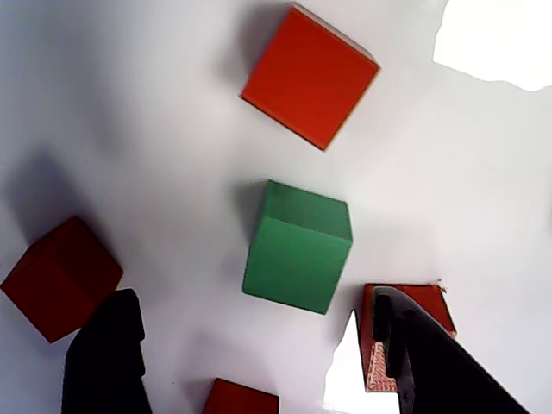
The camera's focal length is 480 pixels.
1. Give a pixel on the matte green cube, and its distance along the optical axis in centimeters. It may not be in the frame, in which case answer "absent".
297,247, 11 centimeters
